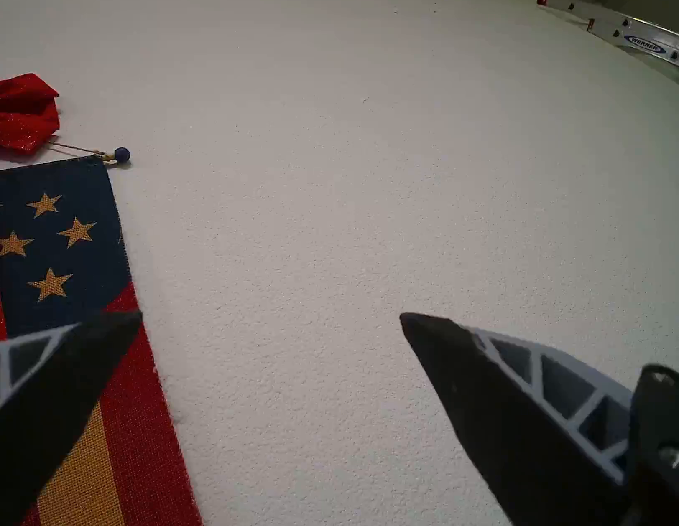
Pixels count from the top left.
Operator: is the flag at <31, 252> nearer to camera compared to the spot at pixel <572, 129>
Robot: Yep
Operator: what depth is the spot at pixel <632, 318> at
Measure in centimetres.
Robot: About 47.9 centimeters from the camera.
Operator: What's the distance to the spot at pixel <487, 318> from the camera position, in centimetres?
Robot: The depth is 42.5 centimeters.
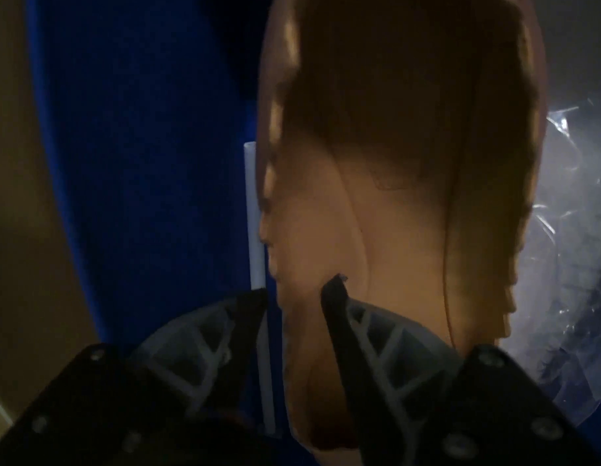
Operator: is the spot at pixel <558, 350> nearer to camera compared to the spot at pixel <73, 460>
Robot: Nope
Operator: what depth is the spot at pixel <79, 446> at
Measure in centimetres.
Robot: About 5.2 centimeters from the camera.
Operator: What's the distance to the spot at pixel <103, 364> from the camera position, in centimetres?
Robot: The depth is 6.9 centimeters.
